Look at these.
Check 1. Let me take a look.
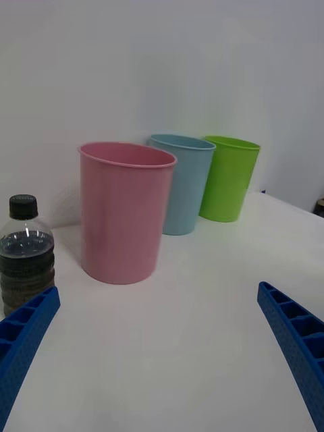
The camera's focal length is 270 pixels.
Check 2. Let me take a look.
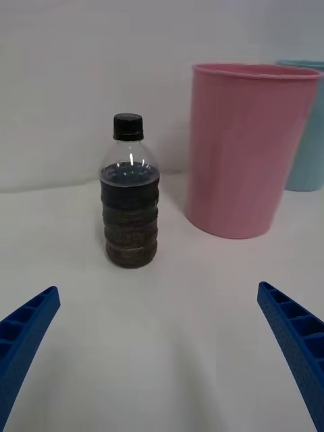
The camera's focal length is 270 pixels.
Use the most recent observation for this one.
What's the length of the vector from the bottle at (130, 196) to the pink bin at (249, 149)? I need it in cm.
Roughly 16.1cm.
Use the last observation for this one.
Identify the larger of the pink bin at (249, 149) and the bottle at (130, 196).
Going with the pink bin.
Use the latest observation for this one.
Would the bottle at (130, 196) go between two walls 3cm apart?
Nope.
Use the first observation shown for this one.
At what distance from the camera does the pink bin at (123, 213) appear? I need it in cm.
Around 42.0cm.
